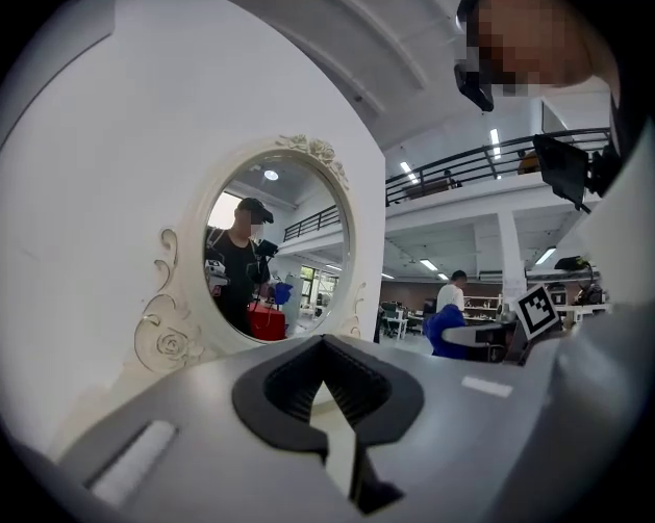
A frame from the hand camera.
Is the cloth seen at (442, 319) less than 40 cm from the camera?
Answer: yes
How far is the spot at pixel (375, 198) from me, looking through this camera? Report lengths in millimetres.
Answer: 754 mm.
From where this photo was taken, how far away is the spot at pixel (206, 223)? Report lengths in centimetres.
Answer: Maybe 27.4 cm.
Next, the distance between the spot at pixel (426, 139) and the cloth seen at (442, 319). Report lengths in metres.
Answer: Approximately 4.893 m.
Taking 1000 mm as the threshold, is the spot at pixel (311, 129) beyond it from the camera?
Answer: no
